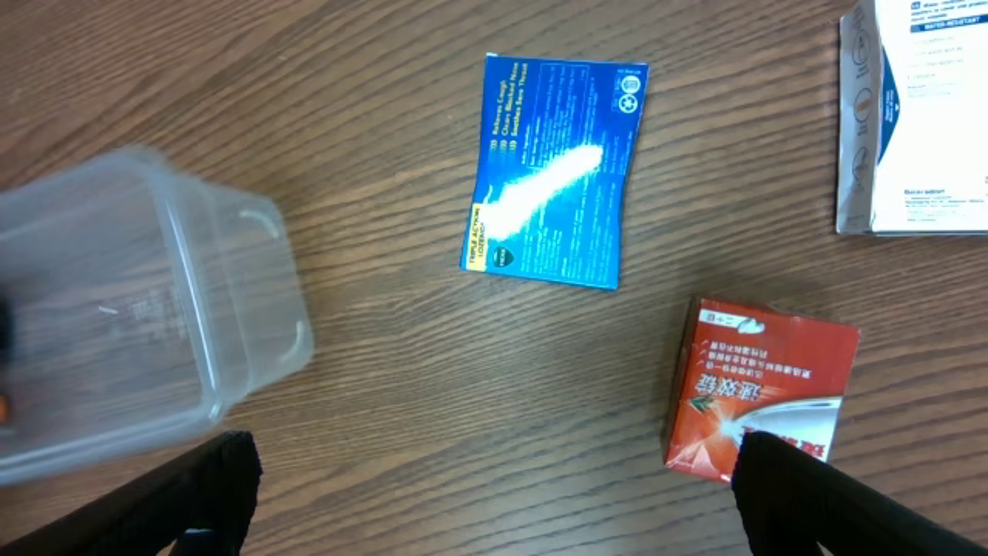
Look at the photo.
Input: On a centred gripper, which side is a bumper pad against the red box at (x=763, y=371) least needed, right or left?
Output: Left
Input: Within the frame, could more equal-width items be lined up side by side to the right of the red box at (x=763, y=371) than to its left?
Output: No
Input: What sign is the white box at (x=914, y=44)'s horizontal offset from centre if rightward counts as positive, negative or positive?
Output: Positive
